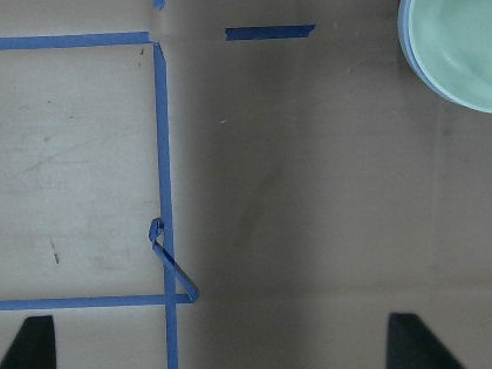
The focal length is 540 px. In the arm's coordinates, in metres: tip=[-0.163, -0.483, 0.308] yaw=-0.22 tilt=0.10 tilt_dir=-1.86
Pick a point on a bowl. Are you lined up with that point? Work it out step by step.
Bowl: at (477, 2)
Where the gripper would land: (199, 118)
Error right in the picture ≈ 0.226 m
Error up in the picture ≈ 0.095 m
Picture right, in the arm's axes = (cos(yaw), sin(yaw)) = (cos(-0.22), sin(-0.22)) = (0.976, -0.218)
Picture up, in the arm's axes = (-sin(yaw), cos(yaw)) = (0.218, 0.976)
Move = error right * picture right + error up * picture up = 0.226 * (0.976, -0.218) + 0.095 * (0.218, 0.976) = (0.241, 0.043) m
Target = tip + move = (-0.163, -0.483) + (0.241, 0.043) = (0.078, -0.440) m
Length of the move = sqrt(0.241^2 + 0.043^2) = 0.245 m
Lined up (within 0.02 m)? 0.245 >= 0.02, so no
